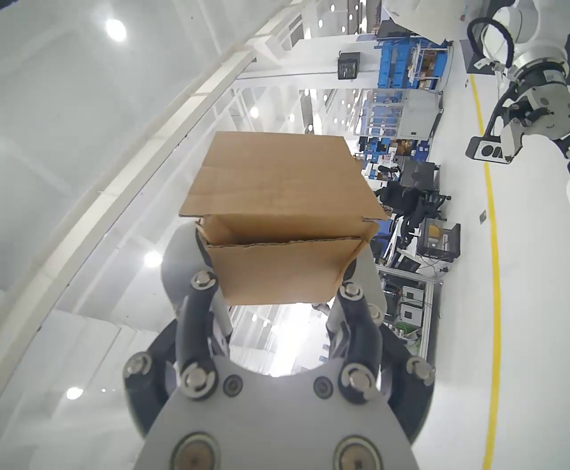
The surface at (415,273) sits 307.7 centimeters from the camera.
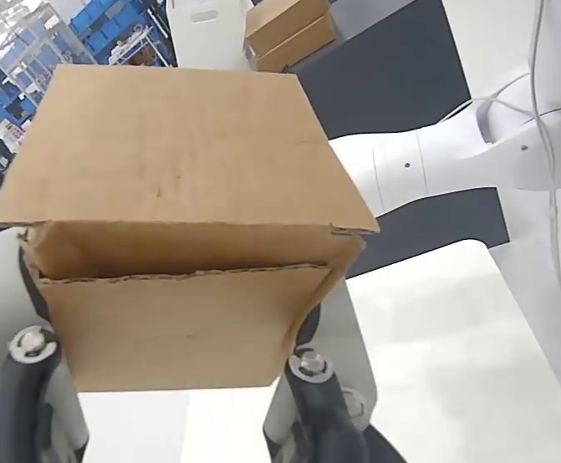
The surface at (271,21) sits 111.6 centimeters from the camera.
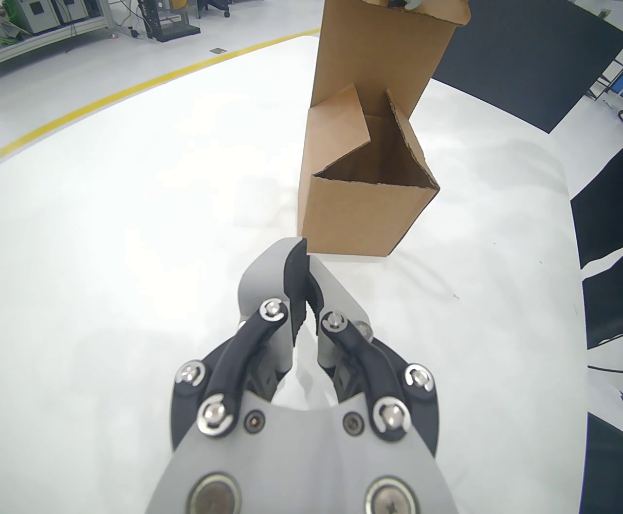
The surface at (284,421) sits 6.0 centimeters from the camera.
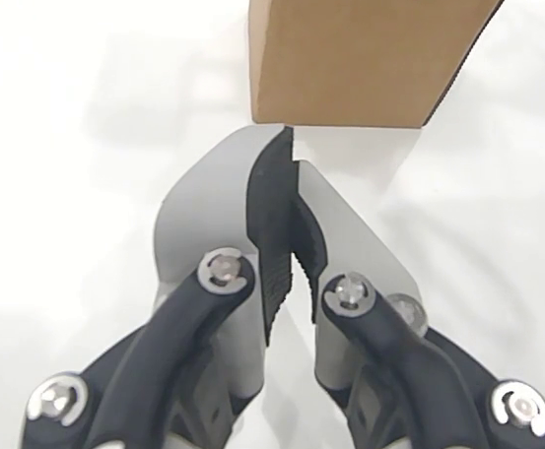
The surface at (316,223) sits 10.5 centimeters from the camera.
